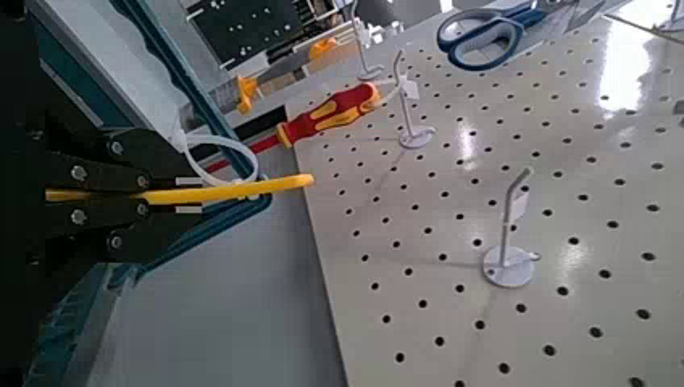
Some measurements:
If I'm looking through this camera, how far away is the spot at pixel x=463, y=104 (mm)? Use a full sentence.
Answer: In this image, the depth of the spot at pixel x=463, y=104 is roughly 384 millimeters.
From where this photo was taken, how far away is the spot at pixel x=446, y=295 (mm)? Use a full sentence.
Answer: The distance from the camera to the spot at pixel x=446, y=295 is 252 millimeters.
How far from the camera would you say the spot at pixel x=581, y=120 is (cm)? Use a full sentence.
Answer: From the lens, the spot at pixel x=581, y=120 is about 31.3 centimeters away.
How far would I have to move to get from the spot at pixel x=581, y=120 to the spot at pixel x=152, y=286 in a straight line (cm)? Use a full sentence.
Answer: A string stretched from the spot at pixel x=581, y=120 to the spot at pixel x=152, y=286 would measure 48.6 centimeters.
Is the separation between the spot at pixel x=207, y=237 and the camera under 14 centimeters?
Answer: no
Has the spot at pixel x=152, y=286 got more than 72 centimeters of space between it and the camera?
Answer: no
